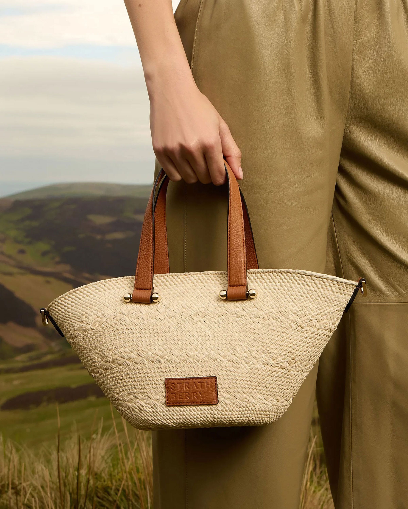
<question>will need to grip the woven straw basket bag at pixel (202,330), how wide is it
A. 526 millimeters B. 177 millimeters C. 305 millimeters D. 103 millimeters</question>
<answer>C</answer>
<question>What width must the gripper clear to close on the tan leather handle at pixel (160,249)?
A. 120 millimeters B. 239 millimeters C. 60 millimeters</question>
<answer>A</answer>
<question>How far off is the woven straw basket bag at pixel (202,330) from the tan leather handle at pixel (160,249)?
A. 71 millimeters B. 114 millimeters C. 183 millimeters</question>
<answer>B</answer>
<question>please estimate depth for the woven straw basket bag at pixel (202,330)
A. 771 millimeters B. 508 millimeters C. 1170 millimeters</question>
<answer>A</answer>
